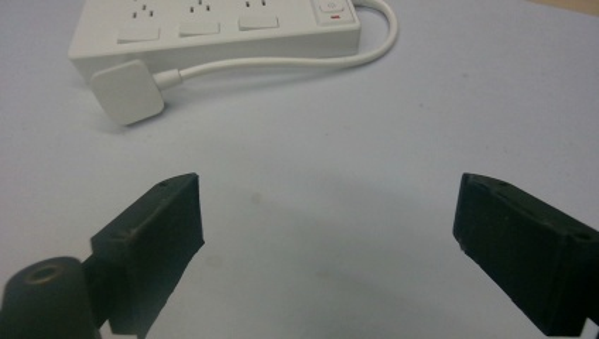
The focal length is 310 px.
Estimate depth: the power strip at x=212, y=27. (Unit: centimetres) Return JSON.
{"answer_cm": 23.7}
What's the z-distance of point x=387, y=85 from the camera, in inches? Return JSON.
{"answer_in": 9.1}
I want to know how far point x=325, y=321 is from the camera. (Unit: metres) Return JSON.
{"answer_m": 0.151}
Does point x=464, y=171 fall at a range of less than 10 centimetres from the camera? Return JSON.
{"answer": false}
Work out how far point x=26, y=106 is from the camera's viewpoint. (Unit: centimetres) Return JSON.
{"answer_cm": 22.5}
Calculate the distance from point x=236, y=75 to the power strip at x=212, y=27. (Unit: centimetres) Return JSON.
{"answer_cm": 4.2}
